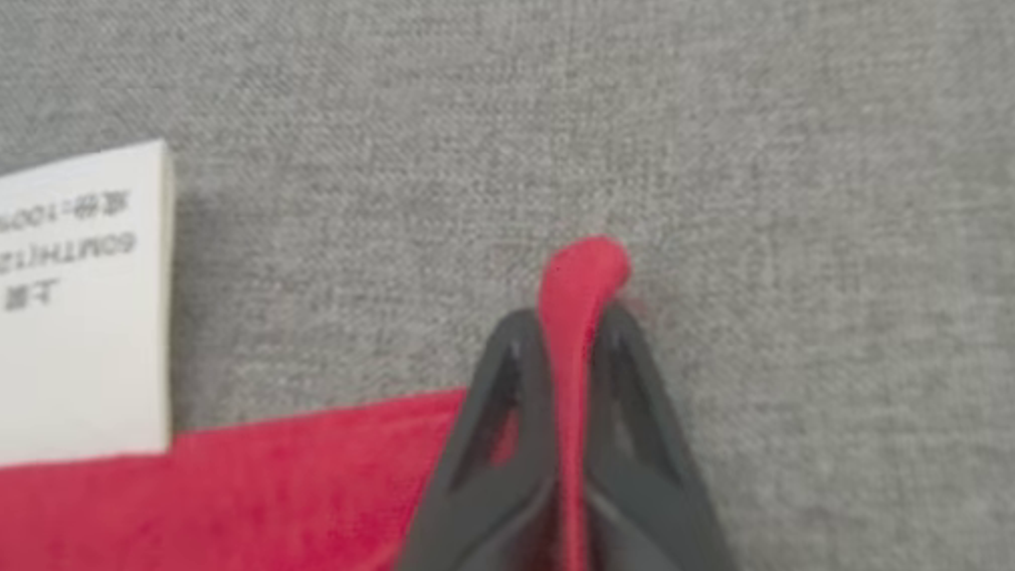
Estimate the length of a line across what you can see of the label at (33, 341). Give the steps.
Physical span ≈ 3.0 cm
Opposite edges: (33, 167), (33, 463)
Span in pixels = 463 - 167 = 296 px
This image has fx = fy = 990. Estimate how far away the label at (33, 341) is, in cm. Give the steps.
Depth = focal length × physical span / span in pixels = 990 × 3.0 / 296 = 10.0 cm
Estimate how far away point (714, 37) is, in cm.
10.6
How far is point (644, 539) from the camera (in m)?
0.069
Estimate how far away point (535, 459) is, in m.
0.077
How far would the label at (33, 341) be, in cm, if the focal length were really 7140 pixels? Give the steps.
Depth = focal length × physical span / span in pixels = 7140 × 3.0 / 296 = 72.4 cm
